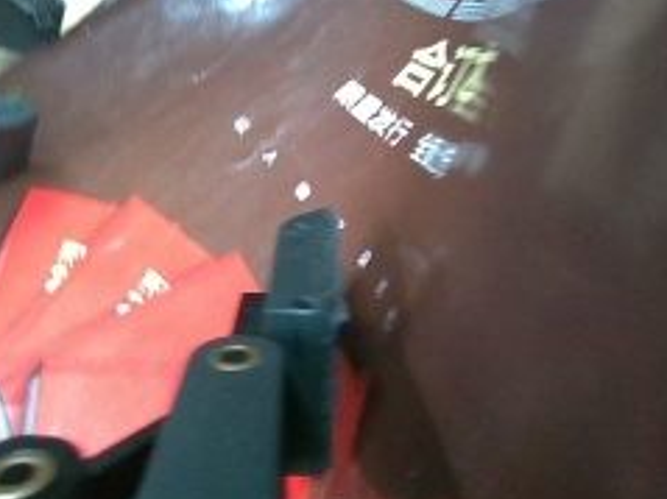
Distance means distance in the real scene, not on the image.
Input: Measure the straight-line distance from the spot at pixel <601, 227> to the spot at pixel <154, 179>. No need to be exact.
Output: Roughly 0.09 metres.
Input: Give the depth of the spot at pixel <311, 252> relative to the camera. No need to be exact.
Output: Roughly 0.08 metres.
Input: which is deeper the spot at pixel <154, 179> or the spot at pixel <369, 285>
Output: The spot at pixel <154, 179>.
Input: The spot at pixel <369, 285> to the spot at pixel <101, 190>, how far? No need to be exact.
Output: Roughly 0.07 metres.
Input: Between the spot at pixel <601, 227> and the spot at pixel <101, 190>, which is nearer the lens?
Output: The spot at pixel <601, 227>.
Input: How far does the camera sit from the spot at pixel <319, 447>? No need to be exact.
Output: Roughly 0.07 metres.
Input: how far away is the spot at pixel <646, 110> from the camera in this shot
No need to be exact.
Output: Roughly 0.09 metres.
